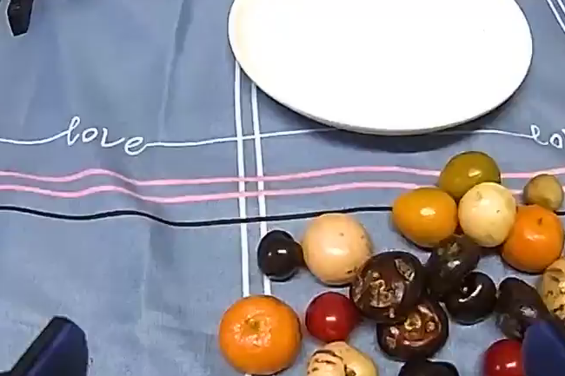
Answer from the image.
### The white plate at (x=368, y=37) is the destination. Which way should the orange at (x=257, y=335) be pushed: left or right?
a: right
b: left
a

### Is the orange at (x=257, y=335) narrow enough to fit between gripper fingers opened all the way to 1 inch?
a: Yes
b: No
b

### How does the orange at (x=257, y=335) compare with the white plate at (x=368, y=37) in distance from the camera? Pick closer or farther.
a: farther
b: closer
b

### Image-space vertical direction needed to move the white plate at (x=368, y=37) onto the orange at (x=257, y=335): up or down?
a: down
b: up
a

